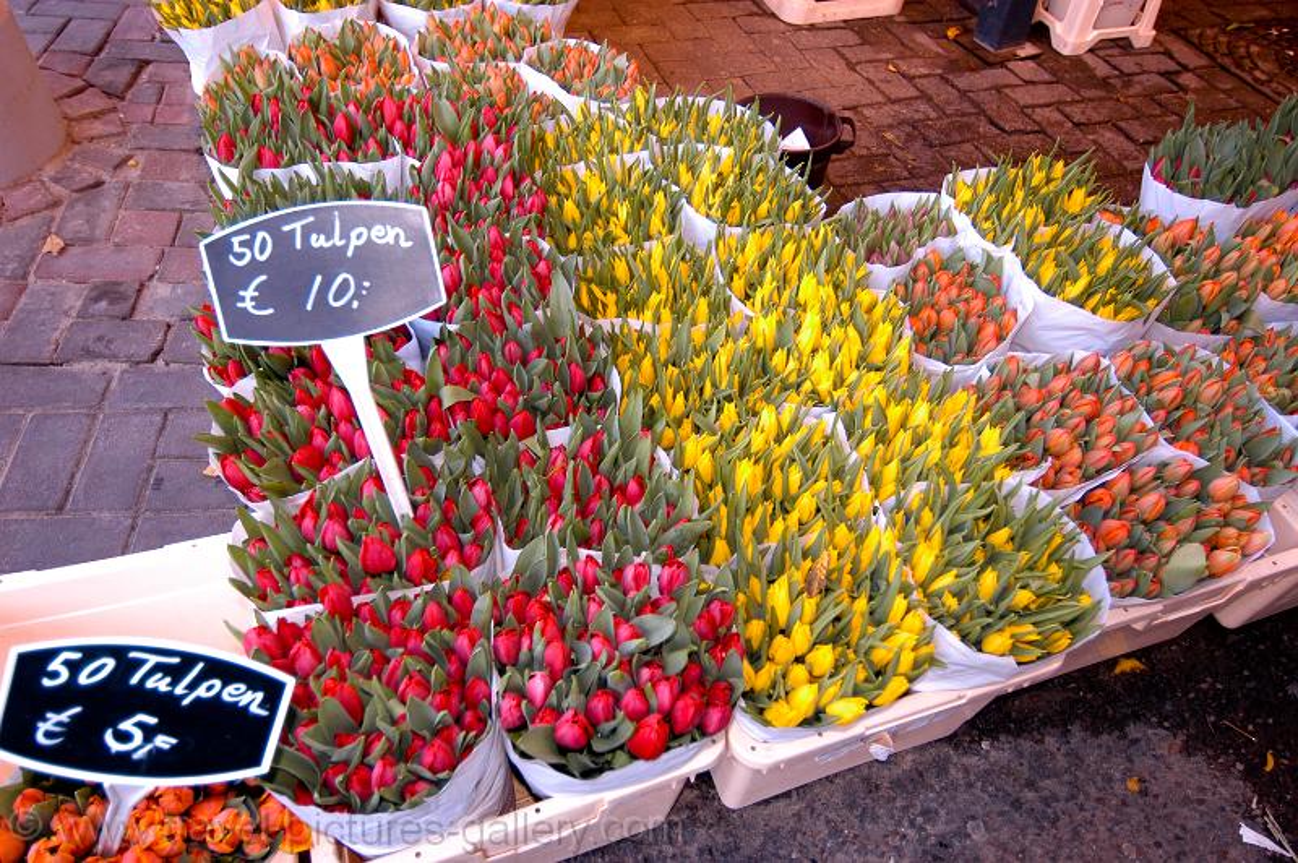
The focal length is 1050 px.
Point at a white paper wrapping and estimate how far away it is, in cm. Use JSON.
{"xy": [1005, 667], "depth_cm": 94.4}
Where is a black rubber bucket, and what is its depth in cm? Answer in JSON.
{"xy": [812, 127], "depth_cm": 199.4}
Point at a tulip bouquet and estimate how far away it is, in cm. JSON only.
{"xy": [367, 537], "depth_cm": 89.4}
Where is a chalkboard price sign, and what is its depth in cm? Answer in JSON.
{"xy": [323, 273], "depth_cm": 86.4}
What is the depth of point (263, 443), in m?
0.998
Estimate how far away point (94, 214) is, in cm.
197.1
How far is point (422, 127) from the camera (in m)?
1.353
